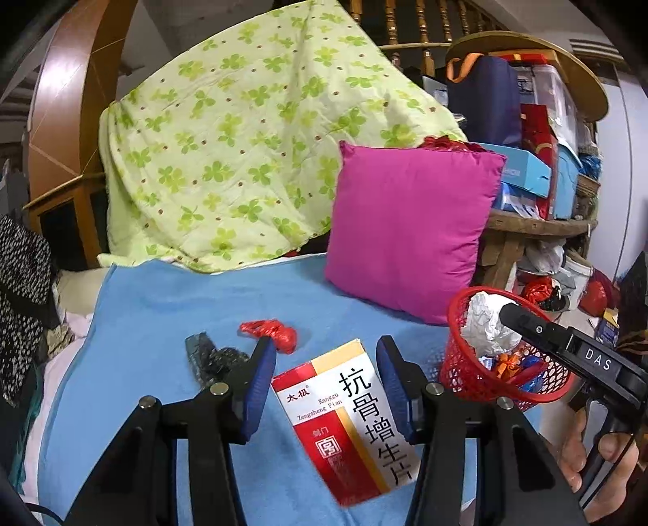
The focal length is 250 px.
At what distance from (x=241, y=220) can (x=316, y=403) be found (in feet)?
3.064

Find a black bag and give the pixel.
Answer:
(211, 357)

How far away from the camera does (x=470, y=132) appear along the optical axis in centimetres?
59.3

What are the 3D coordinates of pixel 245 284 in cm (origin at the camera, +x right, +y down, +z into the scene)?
(-21.6, 1.7, 66.3)

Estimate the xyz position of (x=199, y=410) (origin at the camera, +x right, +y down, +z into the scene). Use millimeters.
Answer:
(-40, 43, 65)

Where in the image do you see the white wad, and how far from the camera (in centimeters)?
(483, 323), 16.5 centimeters

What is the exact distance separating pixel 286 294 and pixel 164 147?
2.751 feet

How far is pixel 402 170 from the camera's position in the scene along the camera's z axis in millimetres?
450

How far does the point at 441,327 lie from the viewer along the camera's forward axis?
481 millimetres

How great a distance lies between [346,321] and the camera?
508 millimetres

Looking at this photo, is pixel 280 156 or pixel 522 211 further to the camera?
pixel 280 156

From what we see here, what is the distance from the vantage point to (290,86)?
841 mm

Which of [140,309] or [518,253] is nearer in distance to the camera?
[140,309]

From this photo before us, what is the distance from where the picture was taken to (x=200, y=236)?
833 mm

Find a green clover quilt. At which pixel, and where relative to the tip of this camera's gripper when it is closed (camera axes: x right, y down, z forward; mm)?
(243,154), offset (-338, -559, 785)

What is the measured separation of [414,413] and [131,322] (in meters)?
0.683

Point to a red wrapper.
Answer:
[271,333]

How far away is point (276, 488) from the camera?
21.6 cm

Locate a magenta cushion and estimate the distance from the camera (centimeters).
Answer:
[409,230], 44.6 centimeters

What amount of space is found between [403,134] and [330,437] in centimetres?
72.8

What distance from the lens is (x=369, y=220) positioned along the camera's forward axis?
1.648 ft

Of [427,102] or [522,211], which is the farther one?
[427,102]
